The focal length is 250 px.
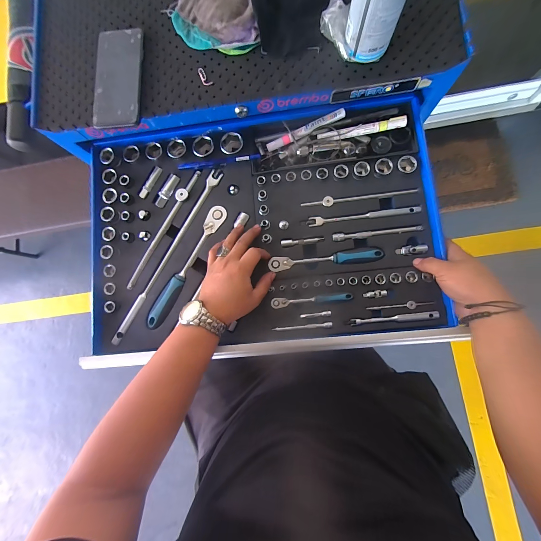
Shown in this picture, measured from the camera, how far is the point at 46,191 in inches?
44.40

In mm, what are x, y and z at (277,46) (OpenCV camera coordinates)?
(11, -337, 381)

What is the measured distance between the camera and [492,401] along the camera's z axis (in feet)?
1.029

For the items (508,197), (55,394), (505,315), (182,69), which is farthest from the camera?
(55,394)

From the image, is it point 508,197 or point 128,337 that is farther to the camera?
point 508,197

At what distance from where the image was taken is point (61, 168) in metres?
1.117

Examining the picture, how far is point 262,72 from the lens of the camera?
1.257 feet

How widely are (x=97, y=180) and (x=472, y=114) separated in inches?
65.57

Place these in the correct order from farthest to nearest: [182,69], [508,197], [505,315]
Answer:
[508,197] > [182,69] > [505,315]

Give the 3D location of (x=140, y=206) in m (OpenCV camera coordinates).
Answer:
(-0.240, -0.118, 0.467)

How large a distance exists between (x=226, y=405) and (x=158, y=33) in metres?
0.626

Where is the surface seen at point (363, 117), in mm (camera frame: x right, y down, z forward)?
(161, -266, 439)

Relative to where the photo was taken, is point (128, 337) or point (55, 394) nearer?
point (128, 337)

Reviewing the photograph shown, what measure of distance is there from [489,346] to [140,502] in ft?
1.508

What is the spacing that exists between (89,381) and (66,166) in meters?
1.173

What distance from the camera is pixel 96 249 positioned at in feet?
1.485

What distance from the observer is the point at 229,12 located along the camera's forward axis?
0.377 meters

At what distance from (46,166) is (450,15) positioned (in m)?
1.400

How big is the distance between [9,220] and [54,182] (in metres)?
0.231

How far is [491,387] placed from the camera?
315 millimetres

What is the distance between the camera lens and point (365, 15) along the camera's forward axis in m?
0.314

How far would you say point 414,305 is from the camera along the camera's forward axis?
401 mm

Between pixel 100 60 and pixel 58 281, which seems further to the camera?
pixel 58 281
